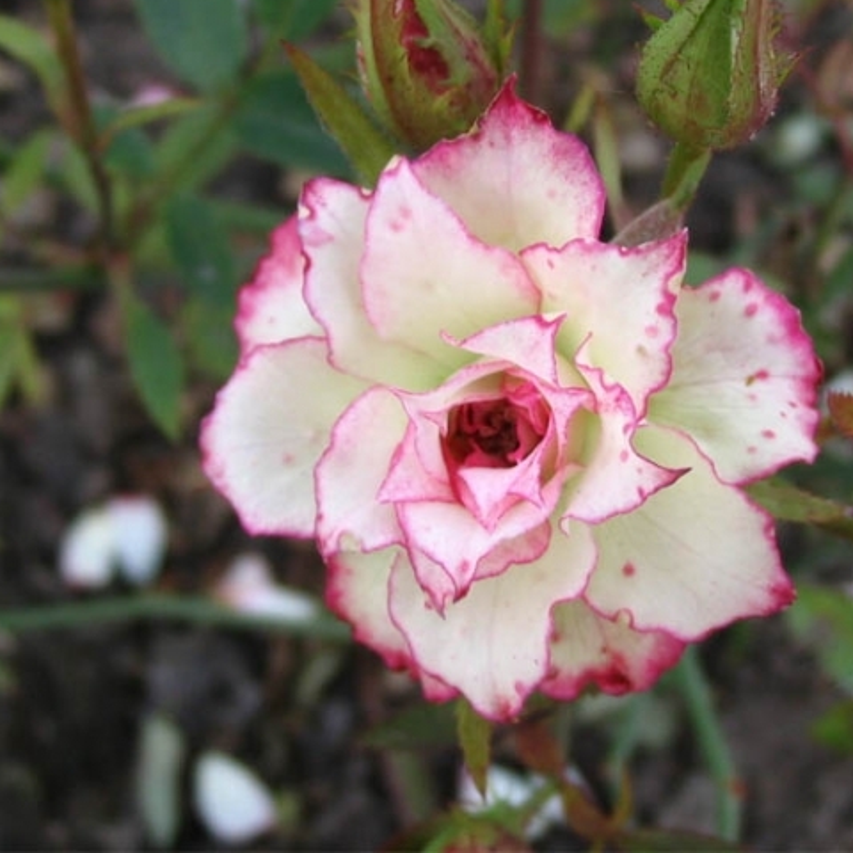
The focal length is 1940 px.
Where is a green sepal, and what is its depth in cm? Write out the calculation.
Location: (343, 118)
Edges: (286, 43), (381, 173)
Span in the image = sqrt((381 - 286)**2 + (173 - 43)**2) = 161 px
Physical span ~ 1.2 cm
Depth = focal length * physical span / span in the image = 1940 * 1.2 / 161 = 14.5 cm
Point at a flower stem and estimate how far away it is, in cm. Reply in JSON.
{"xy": [95, 619], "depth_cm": 23.0}
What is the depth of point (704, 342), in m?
0.138
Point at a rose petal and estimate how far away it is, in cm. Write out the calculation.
Location: (741, 377)
Edges: (724, 272), (759, 477)
Span in the image = sqrt((759 - 724)**2 + (477 - 272)**2) = 208 px
Physical span ~ 1.5 cm
Depth = focal length * physical span / span in the image = 1940 * 1.5 / 208 = 14.0 cm
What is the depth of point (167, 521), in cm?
24.7
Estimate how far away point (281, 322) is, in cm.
14.7
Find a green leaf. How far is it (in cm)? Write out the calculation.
Location: (153, 363)
Edges: (127, 285), (176, 438)
Span in the image = sqrt((176 - 127)**2 + (438 - 285)**2) = 161 px
Physical span ~ 1.7 cm
Depth = focal length * physical span / span in the image = 1940 * 1.7 / 161 = 20.5 cm
